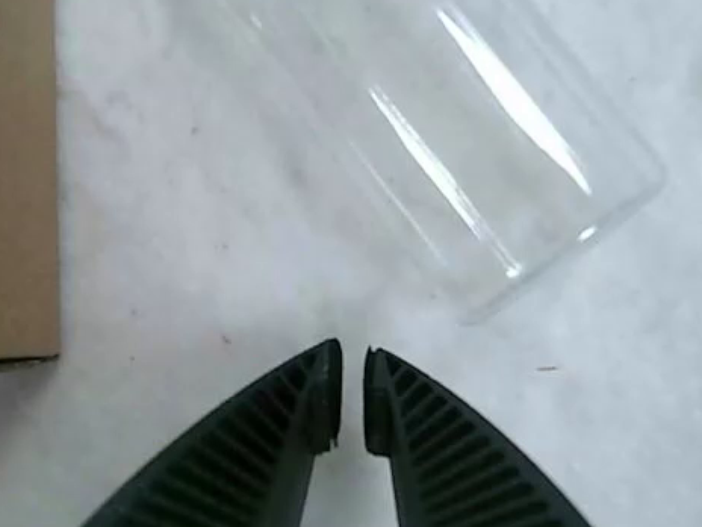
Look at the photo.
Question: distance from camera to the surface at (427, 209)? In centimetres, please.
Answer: 16.0

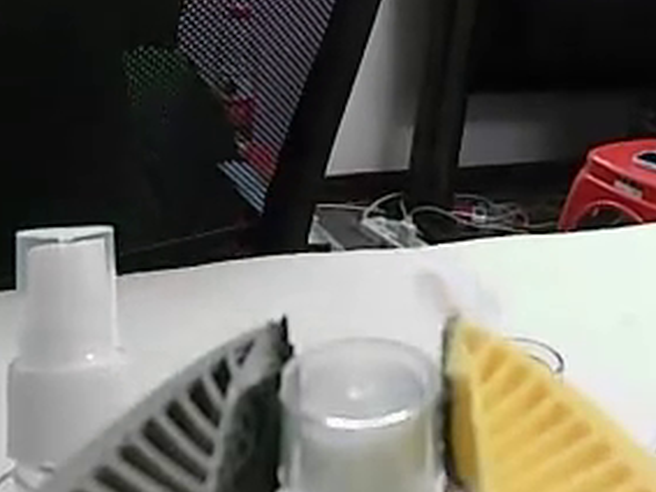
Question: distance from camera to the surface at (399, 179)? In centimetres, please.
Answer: 246.7

